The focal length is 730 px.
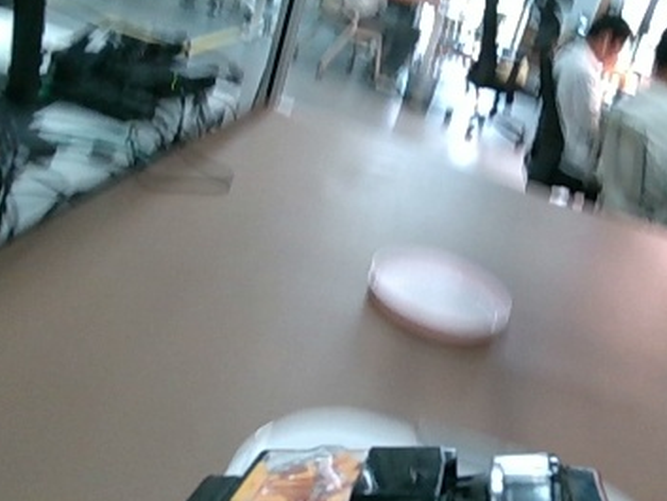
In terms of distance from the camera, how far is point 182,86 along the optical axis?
137.4 centimetres

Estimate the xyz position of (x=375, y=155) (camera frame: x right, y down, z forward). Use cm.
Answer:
(8.6, -19.1, 147.8)

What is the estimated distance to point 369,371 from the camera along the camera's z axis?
0.752 meters

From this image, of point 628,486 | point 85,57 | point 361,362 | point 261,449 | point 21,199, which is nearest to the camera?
point 261,449

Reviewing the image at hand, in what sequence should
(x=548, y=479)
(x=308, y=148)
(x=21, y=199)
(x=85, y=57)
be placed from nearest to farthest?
(x=548, y=479), (x=21, y=199), (x=85, y=57), (x=308, y=148)

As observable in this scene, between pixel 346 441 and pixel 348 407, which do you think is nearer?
pixel 346 441

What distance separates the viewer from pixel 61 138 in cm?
107.0

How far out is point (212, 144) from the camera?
1274 millimetres

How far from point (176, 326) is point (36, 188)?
297mm

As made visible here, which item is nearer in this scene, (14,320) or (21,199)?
(14,320)

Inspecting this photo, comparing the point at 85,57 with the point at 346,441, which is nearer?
the point at 346,441

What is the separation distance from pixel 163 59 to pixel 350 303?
2.473 feet

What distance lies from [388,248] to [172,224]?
11.69 inches

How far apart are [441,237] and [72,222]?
0.534m

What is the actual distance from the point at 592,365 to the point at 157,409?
0.525 metres

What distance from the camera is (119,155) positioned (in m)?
1.077

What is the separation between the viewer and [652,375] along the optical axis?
89.3 centimetres

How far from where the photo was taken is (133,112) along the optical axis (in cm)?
121.3

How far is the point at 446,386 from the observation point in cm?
75.8

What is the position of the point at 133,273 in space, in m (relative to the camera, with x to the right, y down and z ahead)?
(-0.210, 0.023, 0.821)

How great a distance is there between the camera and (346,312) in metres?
0.853

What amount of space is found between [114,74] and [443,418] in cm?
87.0

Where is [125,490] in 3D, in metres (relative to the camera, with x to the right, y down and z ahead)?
(-0.143, 0.168, 0.544)
